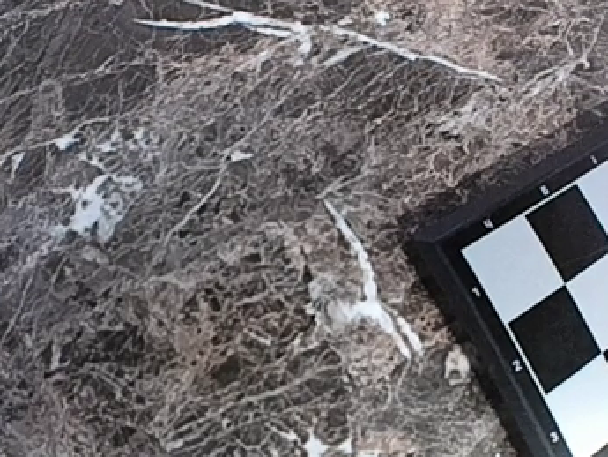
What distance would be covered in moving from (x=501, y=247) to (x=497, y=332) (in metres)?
0.03

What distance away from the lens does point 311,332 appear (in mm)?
230

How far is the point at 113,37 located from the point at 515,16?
0.20m

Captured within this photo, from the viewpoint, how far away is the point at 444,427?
223 millimetres

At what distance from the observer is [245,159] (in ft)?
0.82

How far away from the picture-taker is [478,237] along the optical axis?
0.23 metres

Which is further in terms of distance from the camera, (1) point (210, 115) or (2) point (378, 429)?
(1) point (210, 115)

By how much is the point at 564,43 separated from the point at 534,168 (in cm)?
9.1

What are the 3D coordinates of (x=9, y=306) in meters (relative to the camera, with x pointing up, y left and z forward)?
(-0.030, 0.118, 0.222)

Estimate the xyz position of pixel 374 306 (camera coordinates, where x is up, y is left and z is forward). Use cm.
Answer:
(-3.0, -2.8, 23.5)

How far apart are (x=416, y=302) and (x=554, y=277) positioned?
0.06 m

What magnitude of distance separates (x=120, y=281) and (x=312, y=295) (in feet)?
0.25

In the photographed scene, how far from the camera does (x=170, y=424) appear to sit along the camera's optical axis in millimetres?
215

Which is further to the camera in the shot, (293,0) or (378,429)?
(293,0)

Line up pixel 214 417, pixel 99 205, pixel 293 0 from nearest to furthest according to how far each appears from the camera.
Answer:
1. pixel 214 417
2. pixel 99 205
3. pixel 293 0

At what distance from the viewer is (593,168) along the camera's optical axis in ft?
0.80

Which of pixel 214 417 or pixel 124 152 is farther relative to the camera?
pixel 124 152

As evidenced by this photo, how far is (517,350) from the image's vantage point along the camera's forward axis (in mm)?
218

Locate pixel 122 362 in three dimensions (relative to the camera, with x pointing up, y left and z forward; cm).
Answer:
(-5.1, 6.9, 22.0)

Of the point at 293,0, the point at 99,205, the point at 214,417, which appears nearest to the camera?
the point at 214,417

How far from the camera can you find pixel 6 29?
262 millimetres

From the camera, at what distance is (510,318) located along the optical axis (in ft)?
0.73

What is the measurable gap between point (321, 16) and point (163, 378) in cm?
17.8
